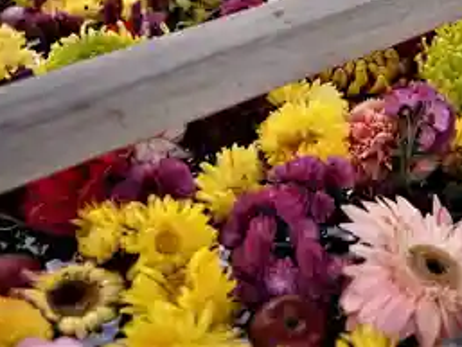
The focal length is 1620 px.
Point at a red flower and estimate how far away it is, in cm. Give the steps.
Pixel: (71, 193)
Endpoints: (26, 222), (128, 155)
Apparent size = sqrt((128 - 26)**2 + (222 - 155)**2) = 122 px
Actual size ~ 6.9 cm
Distance = focal length * actual size / apparent size = 1620 * 6.9 / 122 = 91.6 cm
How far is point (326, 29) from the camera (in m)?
0.847
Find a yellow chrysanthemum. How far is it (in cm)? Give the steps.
Pixel: (178, 329)
Endpoints: (126, 326), (247, 344)
Apparent size = sqrt((247 - 126)**2 + (344 - 326)**2) = 122 px
Actual size ~ 6.0 cm
Distance = focal length * actual size / apparent size = 1620 * 6.0 / 122 = 79.7 cm
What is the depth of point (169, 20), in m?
1.128
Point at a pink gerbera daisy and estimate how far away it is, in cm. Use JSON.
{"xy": [421, 272], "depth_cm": 84.1}
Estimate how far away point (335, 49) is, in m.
0.847
